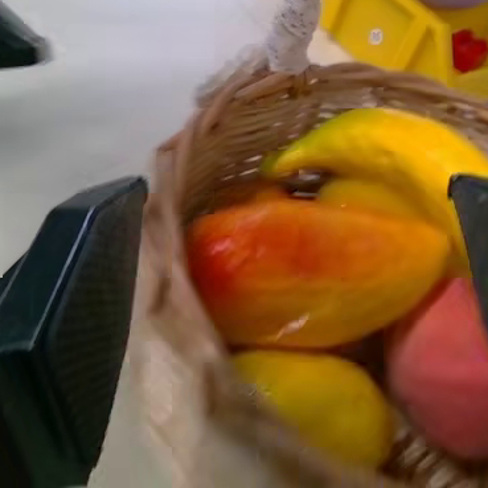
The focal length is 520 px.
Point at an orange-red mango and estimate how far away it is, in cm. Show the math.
Pixel: (307, 266)
Edges: (315, 350), (322, 201)
Span in the image = √((322 - 315)² + (350 - 201)²) = 149 px
Actual span ≈ 5.5 cm
Distance = focal length · actual span / span in the image = 520 · 5.5 / 149 = 19.2 cm
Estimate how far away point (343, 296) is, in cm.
18.3
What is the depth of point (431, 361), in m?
0.20
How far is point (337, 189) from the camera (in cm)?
24.0
